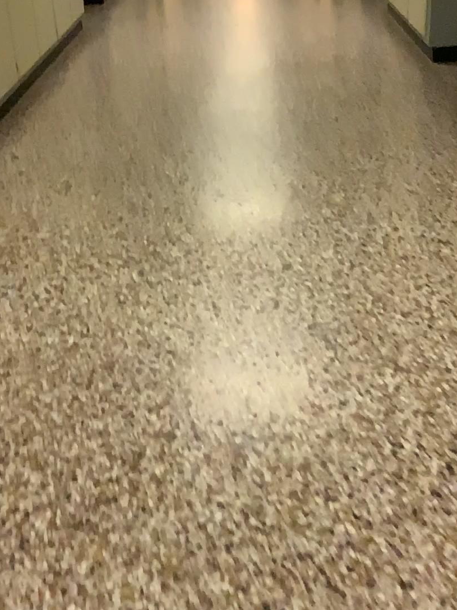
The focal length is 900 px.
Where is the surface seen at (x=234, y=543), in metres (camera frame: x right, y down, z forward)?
(0.01, 0.51, 1.95)

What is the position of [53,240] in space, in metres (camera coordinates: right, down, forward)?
(-0.67, -0.25, 3.43)

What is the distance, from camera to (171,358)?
264 cm

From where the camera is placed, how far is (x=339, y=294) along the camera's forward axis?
293 cm

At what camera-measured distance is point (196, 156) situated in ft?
14.0

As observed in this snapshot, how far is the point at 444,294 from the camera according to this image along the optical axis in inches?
114

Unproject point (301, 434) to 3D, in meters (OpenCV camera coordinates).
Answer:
(0.18, 0.32, 2.29)

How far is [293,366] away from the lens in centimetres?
257

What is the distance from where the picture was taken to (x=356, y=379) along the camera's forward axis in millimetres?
2496

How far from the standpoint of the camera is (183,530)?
2.00 metres

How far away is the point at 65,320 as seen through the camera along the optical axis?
2.87m

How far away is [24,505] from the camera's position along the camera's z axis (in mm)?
2093

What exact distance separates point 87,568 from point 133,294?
4.07 feet
